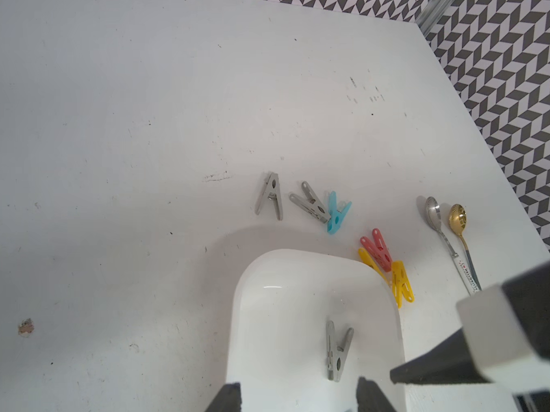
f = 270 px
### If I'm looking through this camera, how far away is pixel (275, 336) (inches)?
I'd say 10.7 inches.

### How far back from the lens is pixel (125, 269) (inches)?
9.9 inches or so.

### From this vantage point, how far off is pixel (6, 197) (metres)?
Depth: 0.246 metres.

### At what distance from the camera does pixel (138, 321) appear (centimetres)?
Roughly 23.8 centimetres.

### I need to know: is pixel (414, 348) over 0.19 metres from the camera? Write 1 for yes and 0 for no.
1

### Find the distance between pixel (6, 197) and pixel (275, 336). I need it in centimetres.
About 26.8 centimetres.

